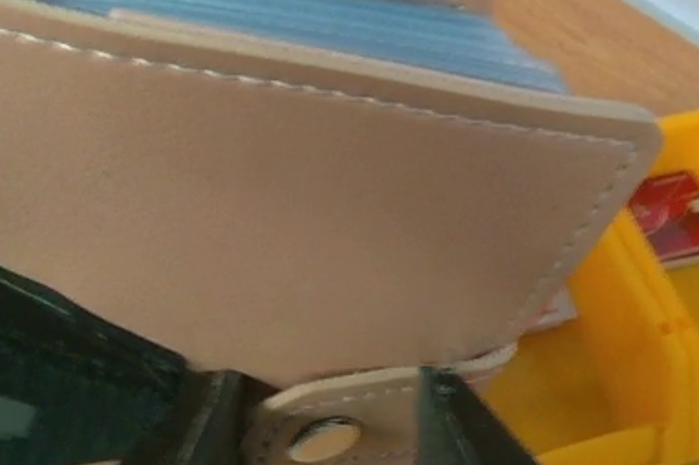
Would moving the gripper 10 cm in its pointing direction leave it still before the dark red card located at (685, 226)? yes
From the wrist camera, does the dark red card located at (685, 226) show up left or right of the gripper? For the dark red card located at (685, 226), it's right.
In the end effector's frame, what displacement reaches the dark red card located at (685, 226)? The TCP reaches the dark red card located at (685, 226) after a tool-frame translation of 22.2 cm to the right, 16.2 cm down and 31.4 cm forward.
